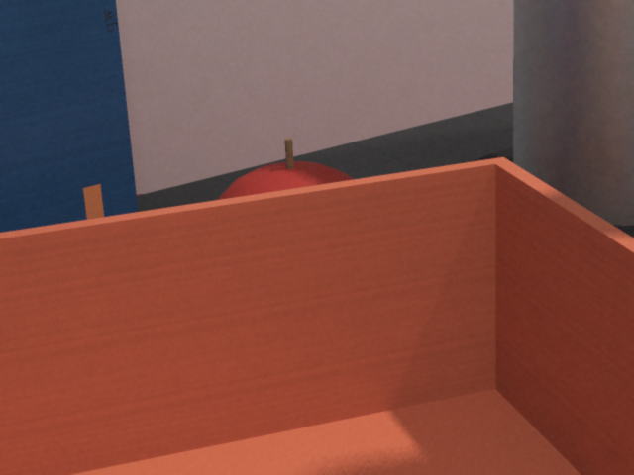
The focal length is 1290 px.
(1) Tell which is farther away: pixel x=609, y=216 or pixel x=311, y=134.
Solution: pixel x=311, y=134
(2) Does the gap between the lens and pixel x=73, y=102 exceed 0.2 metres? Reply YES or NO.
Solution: YES
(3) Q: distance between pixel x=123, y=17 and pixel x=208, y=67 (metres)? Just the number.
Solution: 0.24
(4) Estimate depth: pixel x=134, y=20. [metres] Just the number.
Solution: 3.13
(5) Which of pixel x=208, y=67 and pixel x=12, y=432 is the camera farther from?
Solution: pixel x=208, y=67
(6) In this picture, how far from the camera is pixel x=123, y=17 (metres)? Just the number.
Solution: 3.13
